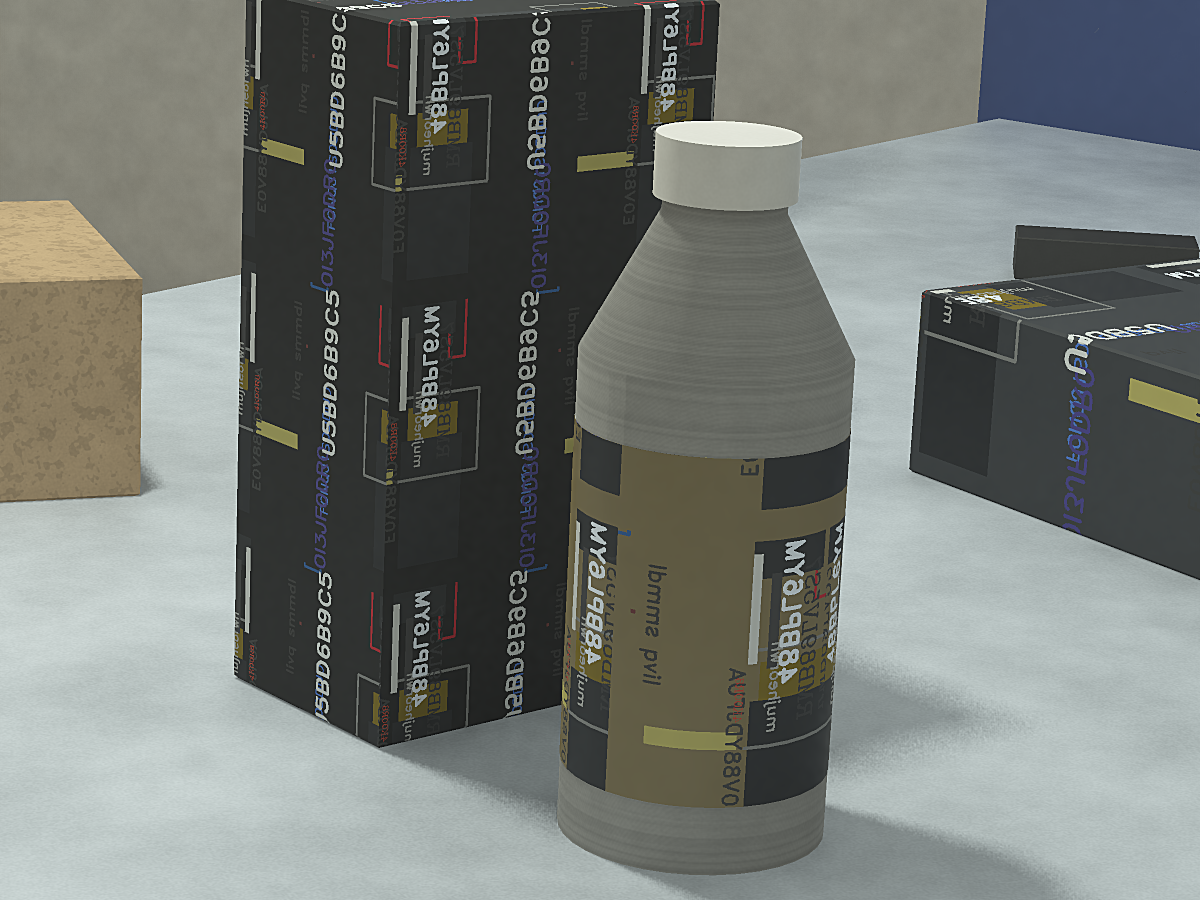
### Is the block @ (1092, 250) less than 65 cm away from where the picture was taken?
No

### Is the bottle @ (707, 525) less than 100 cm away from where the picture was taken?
Yes

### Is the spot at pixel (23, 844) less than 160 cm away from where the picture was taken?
Yes

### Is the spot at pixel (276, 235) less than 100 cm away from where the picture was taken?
Yes

